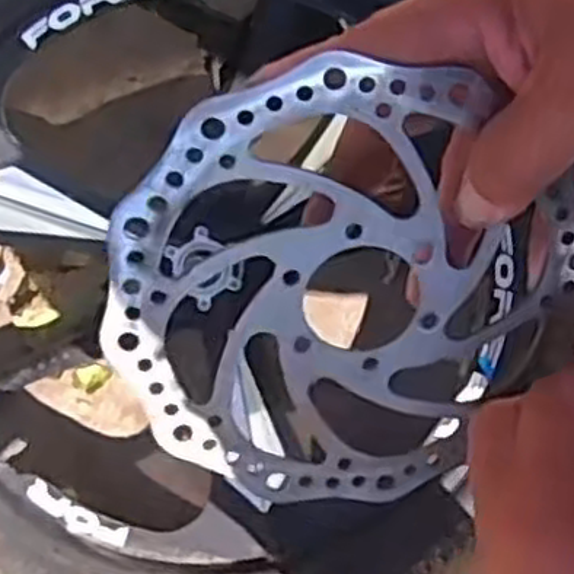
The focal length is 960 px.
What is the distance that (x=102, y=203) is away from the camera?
0.724 metres

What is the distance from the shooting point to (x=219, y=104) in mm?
274

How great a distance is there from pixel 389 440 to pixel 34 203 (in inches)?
18.10

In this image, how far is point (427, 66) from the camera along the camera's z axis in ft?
0.892

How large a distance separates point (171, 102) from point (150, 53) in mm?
60

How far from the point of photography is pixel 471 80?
27.4cm

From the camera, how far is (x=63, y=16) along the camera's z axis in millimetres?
705

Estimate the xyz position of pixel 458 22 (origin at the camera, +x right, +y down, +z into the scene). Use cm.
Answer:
(4.8, -7.5, 26.3)

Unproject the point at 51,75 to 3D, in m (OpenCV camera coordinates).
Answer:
(-0.211, -0.195, 0.907)

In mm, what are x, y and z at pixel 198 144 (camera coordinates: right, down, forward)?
(-24, -41, 278)

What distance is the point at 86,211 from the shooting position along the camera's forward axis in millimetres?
720

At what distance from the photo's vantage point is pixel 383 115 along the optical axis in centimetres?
27.8

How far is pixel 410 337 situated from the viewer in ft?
1.025

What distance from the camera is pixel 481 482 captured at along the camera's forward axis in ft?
0.984
